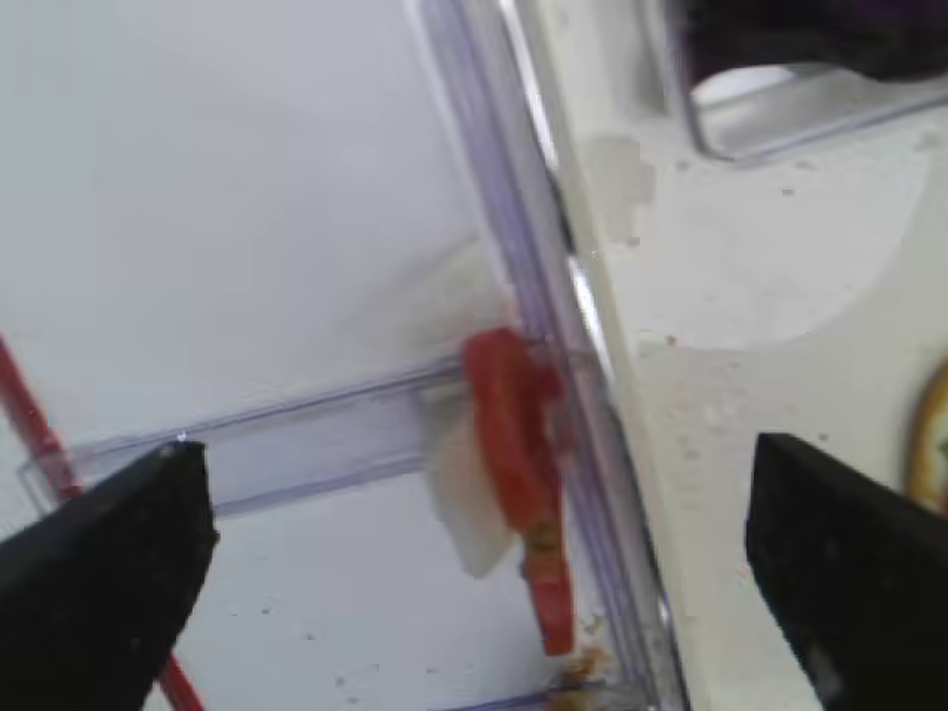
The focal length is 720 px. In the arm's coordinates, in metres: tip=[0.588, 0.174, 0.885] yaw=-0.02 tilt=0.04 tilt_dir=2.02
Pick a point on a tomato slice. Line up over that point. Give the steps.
Tomato slice: pixel (511, 388)
Where the gripper would land: (481, 357)
Offset right in the picture ≈ 0.007 m
Offset up in the picture ≈ -0.006 m
Picture right, in the arm's axes = (cos(yaw), sin(yaw)) = (cos(-0.02), sin(-0.02)) = (1.000, -0.020)
Picture up, in the arm's axes = (-sin(yaw), cos(yaw)) = (0.020, 1.000)
Move = offset right × picture right + offset up × picture up = 0.007 × (1.000, -0.020) + (-0.006) × (0.020, 1.000) = (0.007, -0.006) m
New position = tip + move = (0.588, 0.174) + (0.007, -0.006) = (0.595, 0.168) m
Distance to move = √(0.007² + (-0.006)²) = 0.009 m
Lined up before the move (within 0.02 m)? 0.009 < 0.02, so yes
